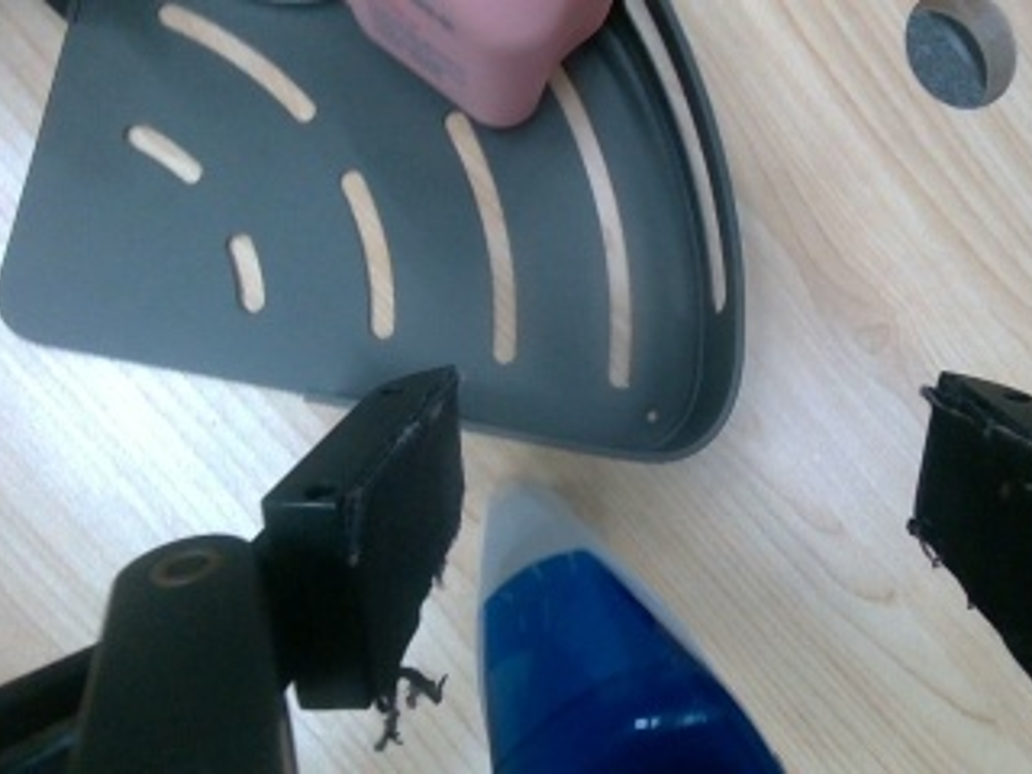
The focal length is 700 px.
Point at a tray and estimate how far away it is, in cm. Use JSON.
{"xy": [340, 227], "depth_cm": 23.0}
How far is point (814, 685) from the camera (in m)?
0.256
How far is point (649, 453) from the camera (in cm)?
22.2
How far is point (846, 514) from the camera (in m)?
0.261
